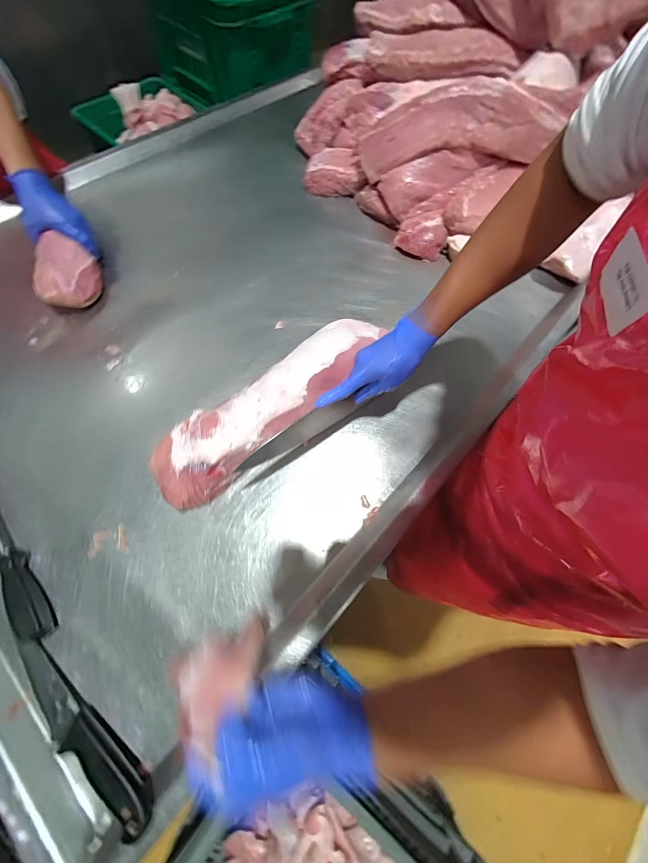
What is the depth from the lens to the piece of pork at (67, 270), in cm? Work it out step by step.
Edge pixels: (64, 234), (64, 309)
True span across the view ≈ 14.7 cm
Span in pixels = 309 - 234 = 75 px
Focal length ≈ 310 px
Distance from the camera = focal length × true span / span in pixels = 310 × 14.7 / 75 = 60.8 cm
